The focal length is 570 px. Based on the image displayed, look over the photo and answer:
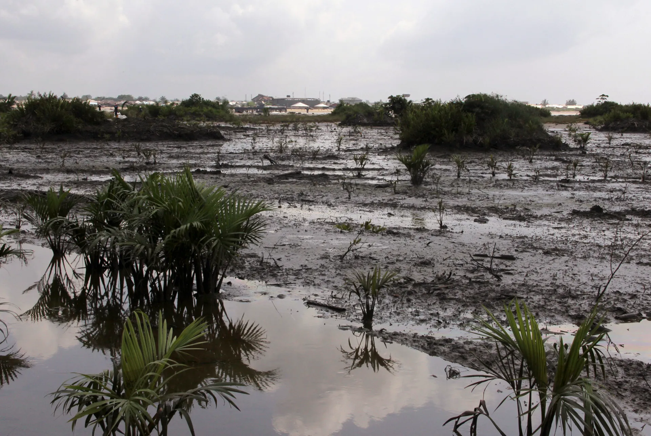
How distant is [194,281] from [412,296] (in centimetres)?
225

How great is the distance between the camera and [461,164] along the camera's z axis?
45.1ft

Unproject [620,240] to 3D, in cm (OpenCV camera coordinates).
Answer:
(390, 30, 755)

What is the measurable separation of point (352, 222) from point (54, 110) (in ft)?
60.8

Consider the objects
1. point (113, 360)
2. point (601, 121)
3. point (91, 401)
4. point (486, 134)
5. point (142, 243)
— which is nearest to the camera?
point (91, 401)

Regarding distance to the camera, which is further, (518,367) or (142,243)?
(142,243)

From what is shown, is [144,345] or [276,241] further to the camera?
[276,241]

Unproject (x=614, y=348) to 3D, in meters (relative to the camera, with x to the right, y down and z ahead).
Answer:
(2.20, 0.99, 4.35)

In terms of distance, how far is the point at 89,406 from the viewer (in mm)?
2574

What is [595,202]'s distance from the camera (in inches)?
412

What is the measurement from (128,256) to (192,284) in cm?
76

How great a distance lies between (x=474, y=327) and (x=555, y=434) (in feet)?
3.05

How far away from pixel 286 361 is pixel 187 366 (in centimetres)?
77

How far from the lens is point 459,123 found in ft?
66.1

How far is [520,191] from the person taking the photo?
38.6 feet

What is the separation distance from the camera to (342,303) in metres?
5.33

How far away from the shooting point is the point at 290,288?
19.1 feet

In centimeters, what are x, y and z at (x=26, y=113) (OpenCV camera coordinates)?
(-1205, -424, 2303)

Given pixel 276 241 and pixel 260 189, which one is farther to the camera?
pixel 260 189

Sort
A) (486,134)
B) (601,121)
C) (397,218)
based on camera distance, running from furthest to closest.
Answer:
1. (601,121)
2. (486,134)
3. (397,218)

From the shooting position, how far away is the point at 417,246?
7.21 m

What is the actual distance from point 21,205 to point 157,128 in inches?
630

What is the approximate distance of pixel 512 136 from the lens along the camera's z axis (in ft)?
66.7
